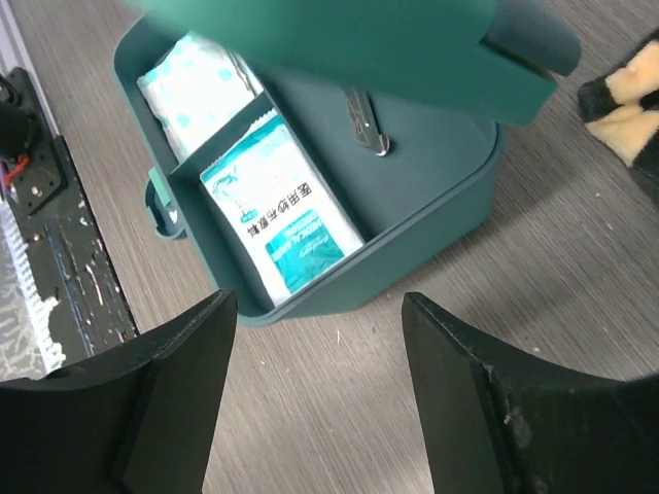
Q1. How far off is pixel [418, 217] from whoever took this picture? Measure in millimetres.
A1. Somewhere near 182 millimetres.

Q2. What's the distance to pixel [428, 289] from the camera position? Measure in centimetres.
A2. 29.2 centimetres from the camera.

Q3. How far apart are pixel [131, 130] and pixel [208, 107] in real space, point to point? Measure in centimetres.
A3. 23.2 centimetres or so.

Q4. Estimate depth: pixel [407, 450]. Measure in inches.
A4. Maybe 11.1 inches.

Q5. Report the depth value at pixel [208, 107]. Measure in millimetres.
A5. Roughly 246 millimetres from the viewpoint.

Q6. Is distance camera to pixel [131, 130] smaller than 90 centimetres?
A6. Yes

